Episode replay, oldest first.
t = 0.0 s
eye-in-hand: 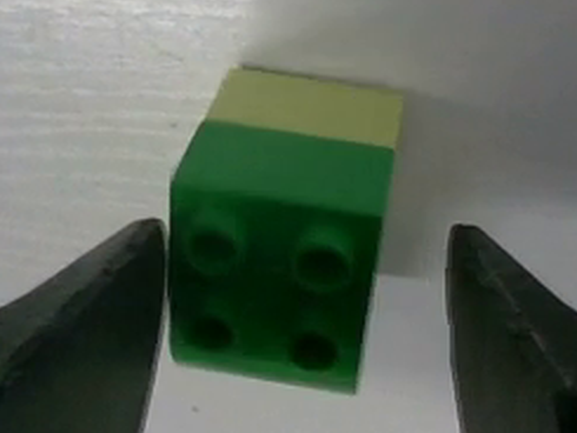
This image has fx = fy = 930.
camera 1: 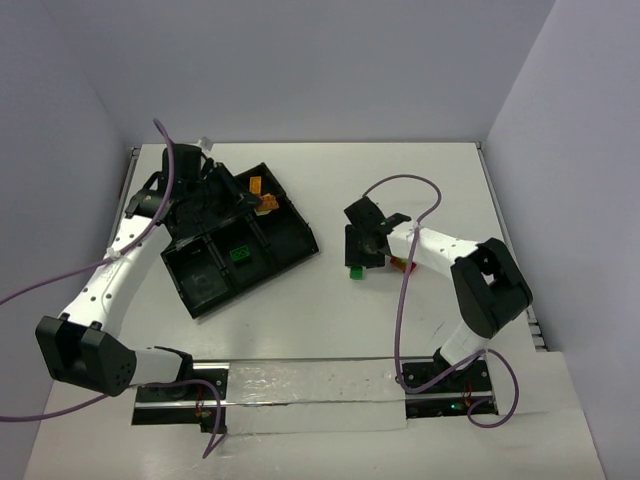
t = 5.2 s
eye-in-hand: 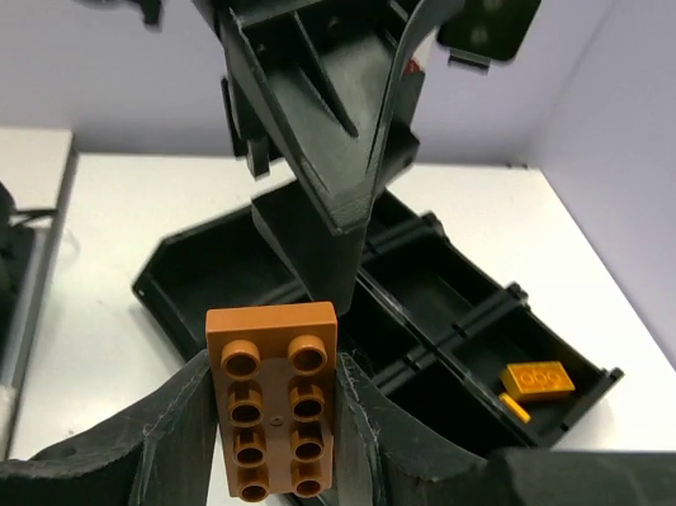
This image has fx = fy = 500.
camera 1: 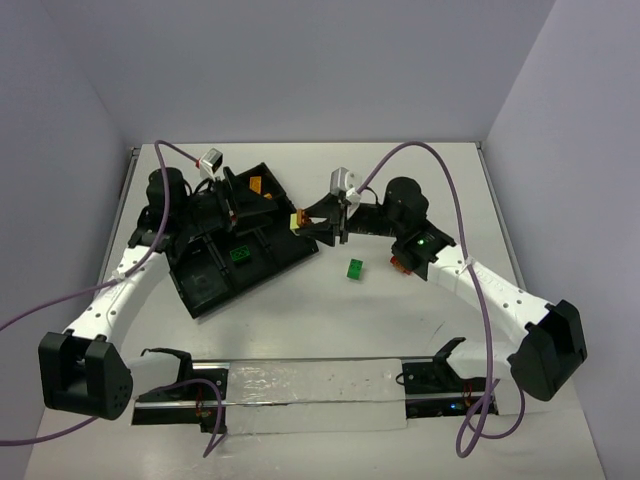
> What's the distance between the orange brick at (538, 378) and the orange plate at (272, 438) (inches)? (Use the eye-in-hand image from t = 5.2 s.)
Approximately 18 in
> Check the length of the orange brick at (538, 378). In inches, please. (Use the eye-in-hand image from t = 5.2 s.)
Approximately 3 in
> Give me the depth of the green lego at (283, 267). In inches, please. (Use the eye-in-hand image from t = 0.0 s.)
Approximately 5 in
